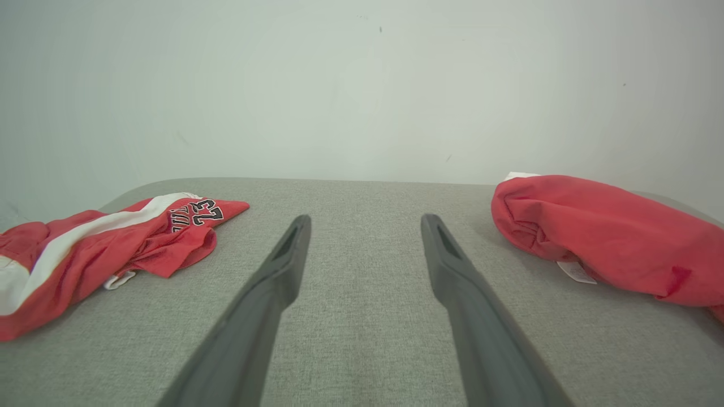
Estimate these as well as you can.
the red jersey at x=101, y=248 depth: 9.0 inches.
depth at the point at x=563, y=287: 10.5 inches.
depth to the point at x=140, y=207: 13.1 inches.
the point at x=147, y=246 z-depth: 9.7 inches.
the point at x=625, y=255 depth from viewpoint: 9.3 inches.
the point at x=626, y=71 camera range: 22.7 inches.
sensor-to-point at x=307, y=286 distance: 9.8 inches.
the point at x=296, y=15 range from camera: 19.4 inches.
